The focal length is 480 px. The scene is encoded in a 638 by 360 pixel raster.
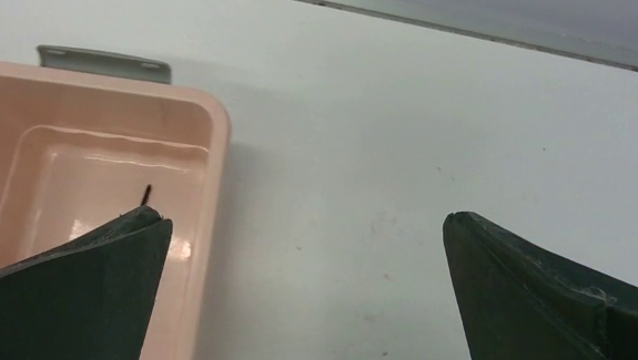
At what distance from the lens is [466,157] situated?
0.53 metres

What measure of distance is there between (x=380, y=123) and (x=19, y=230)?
372 mm

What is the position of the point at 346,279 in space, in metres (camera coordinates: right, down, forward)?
(0.028, 0.099, 0.486)

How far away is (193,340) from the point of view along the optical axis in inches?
13.35

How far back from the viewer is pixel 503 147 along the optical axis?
53.5 cm

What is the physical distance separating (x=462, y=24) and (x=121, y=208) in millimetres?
430

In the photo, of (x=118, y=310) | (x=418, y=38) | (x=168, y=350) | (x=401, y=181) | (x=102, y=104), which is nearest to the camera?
(x=118, y=310)

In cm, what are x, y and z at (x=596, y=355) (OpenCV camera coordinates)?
(4.1, 2.6, 7.2)

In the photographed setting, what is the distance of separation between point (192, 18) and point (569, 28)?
0.45 m

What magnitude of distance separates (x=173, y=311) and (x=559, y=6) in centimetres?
52.6

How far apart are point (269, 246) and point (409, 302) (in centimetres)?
15.2

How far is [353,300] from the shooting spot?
48.2 centimetres

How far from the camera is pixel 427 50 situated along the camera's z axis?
549 millimetres

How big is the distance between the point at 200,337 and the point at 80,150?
0.715 feet

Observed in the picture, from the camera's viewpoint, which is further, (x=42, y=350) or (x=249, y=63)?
(x=249, y=63)

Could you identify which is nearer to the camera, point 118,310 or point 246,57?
point 118,310

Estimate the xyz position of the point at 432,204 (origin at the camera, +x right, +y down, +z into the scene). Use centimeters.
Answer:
(12.0, 2.5, 51.2)

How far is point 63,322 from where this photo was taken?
0.09 metres

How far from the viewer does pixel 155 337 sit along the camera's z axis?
452 millimetres

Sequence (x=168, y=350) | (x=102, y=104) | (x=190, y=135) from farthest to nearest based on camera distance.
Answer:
(x=168, y=350), (x=190, y=135), (x=102, y=104)

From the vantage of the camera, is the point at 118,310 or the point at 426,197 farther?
the point at 426,197

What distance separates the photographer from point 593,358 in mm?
73

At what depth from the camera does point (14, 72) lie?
0.35 m
